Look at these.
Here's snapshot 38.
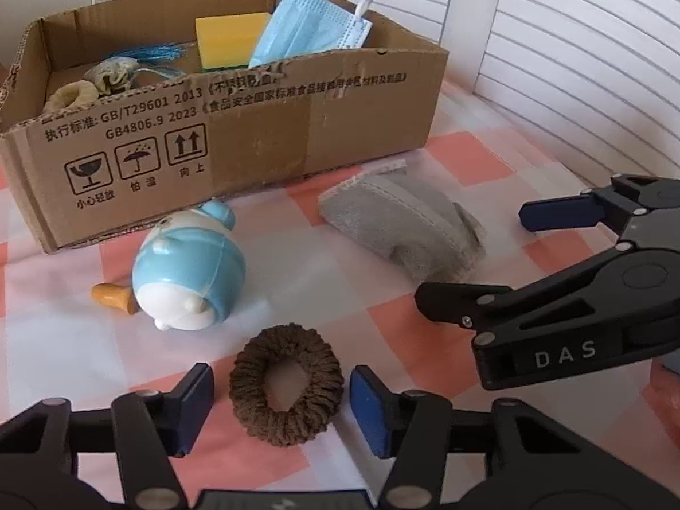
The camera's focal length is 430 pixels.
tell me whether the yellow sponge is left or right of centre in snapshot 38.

Left.

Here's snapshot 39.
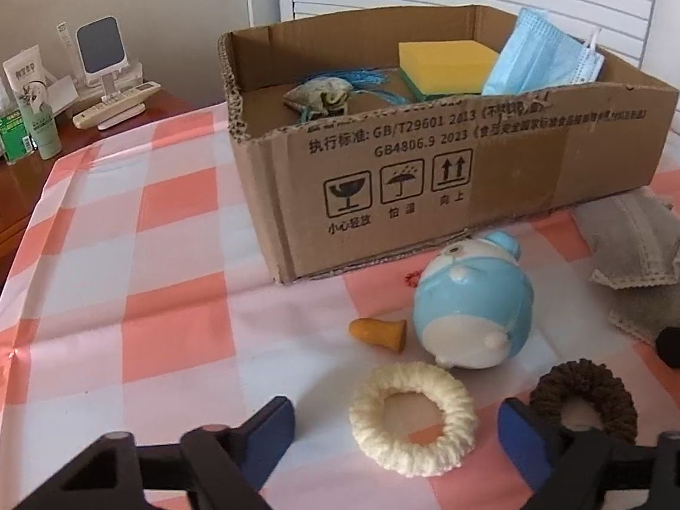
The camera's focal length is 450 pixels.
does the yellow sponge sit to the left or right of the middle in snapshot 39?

Right.

